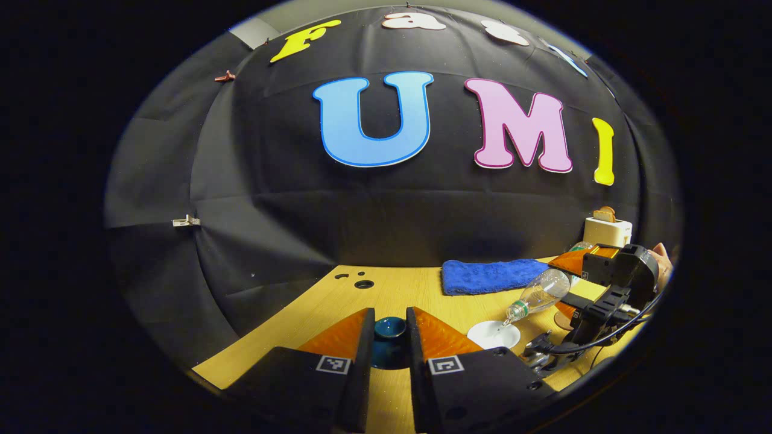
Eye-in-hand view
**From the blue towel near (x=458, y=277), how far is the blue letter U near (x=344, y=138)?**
about 50.9 centimetres

